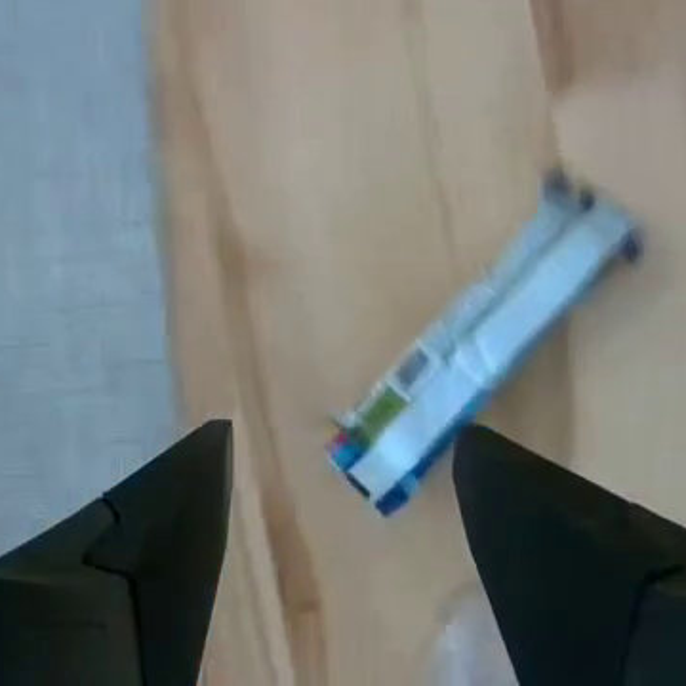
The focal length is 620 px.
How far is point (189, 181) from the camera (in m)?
0.266
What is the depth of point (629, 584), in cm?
6.3
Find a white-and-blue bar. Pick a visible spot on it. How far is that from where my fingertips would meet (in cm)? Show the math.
Where the fingertips would meet: at (355, 456), depth ≈ 11.0 cm
White-and-blue bar: at (484, 343), depth ≈ 23.1 cm
Forward = object depth - fingertip depth = 23.1 - 11.0 = 12.1 cm
Right of the fingertips ≈ 6.0 cm
Down from the fingertips ≈ -2.1 cm
Straight-line distance = √(forward² + right² + down²) = √(12.1² + 6.0² + (-2.1)²) = 13.7 cm
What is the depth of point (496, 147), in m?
0.244
